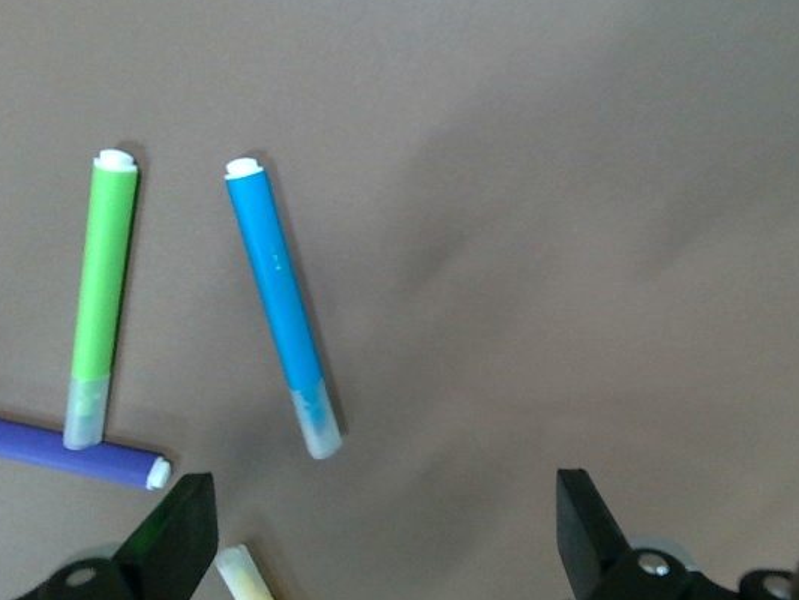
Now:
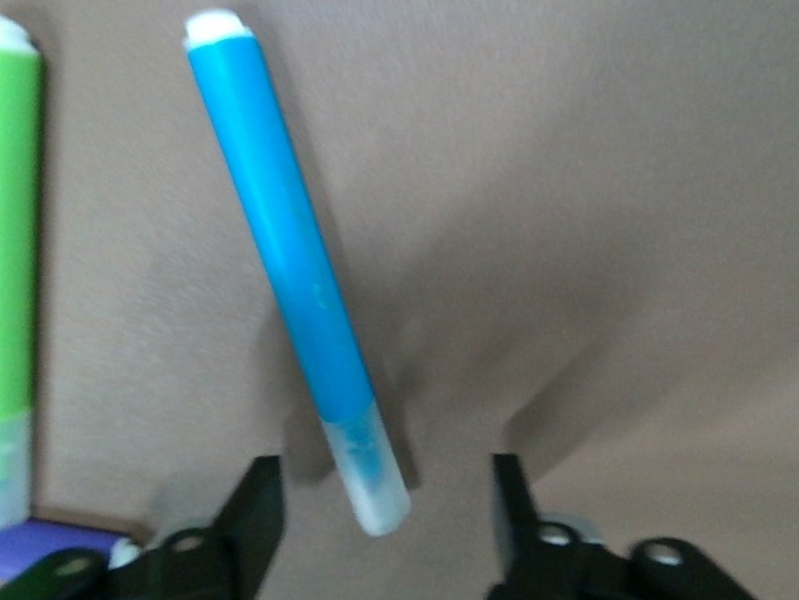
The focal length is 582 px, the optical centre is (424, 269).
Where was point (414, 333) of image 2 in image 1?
[349, 340]
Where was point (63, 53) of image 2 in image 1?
[151, 166]
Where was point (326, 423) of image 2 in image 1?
[291, 390]
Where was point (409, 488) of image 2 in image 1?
[341, 433]
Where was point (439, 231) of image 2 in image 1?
[366, 282]
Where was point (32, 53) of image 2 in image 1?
[134, 170]
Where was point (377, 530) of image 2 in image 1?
[319, 456]
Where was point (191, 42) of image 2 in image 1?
[228, 176]
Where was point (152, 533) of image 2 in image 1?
[178, 454]
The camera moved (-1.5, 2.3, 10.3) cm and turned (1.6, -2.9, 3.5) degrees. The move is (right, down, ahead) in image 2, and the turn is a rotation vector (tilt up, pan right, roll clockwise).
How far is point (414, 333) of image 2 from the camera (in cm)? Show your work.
Match in image 1: (349, 340)
Lens distortion: small
Without the rotation = (349, 340) rotated by (-1.6, 2.9, -3.5) degrees = (383, 360)
Disparity in x = 383 − 414 = -31 px
Pixels from centre = 383 − 424 = -41 px
Depth = (focal length × move right − pixels from centre × move ahead) ÷ disparity = (582 × (-1.5) − (-41) × 10.3) ÷ (-31) = (-873 − (-422.3)) ÷ (-31) = -450.7 ÷ (-31) = 14.5 cm
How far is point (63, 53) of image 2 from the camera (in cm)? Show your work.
Match in image 1: (151, 166)
Lens distortion: small
Without the rotation = (151, 166) rotated by (-1.6, 2.9, -3.5) degrees = (182, 200)
Disparity in y = 200 − 53 = 147 px
Pixels from centre = 200 − 269 = -69 px
Depth = (focal length × move down − pixels from centre × move ahead) ÷ disparity = (582 × 2.3 − (-69) × 10.3) ÷ 147 = (1338.6 − (-710.7)) ÷ 147 = 2049.3 ÷ 147 = 13.9 cm
